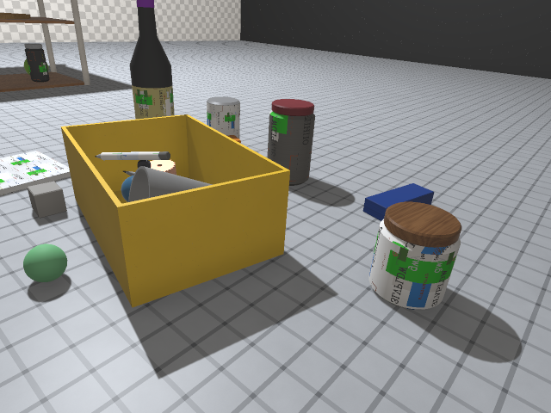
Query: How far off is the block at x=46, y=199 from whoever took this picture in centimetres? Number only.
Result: 55.6
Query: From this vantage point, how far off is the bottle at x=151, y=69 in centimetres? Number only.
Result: 69.7
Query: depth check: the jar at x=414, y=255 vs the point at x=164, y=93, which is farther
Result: point at x=164, y=93
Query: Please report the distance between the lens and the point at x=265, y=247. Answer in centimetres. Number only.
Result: 48.7
